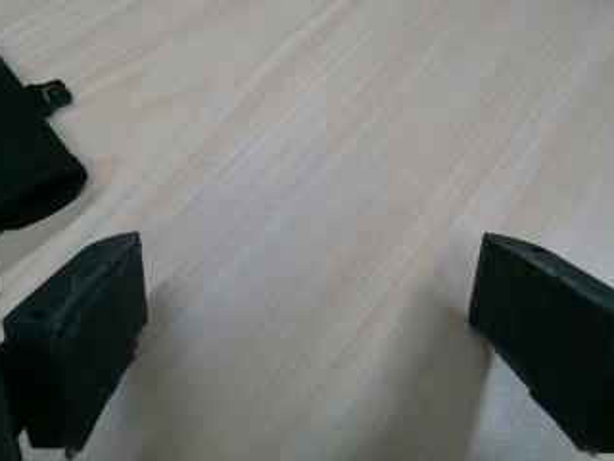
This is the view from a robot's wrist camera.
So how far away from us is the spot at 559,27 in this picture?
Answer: I'd estimate 16.5 cm.
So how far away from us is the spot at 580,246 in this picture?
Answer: I'd estimate 12.0 cm.
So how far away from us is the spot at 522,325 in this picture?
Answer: I'd estimate 8.1 cm.
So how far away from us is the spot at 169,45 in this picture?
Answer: I'd estimate 14.7 cm.
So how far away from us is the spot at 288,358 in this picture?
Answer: I'd estimate 10.0 cm.
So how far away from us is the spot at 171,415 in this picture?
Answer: I'd estimate 9.1 cm.
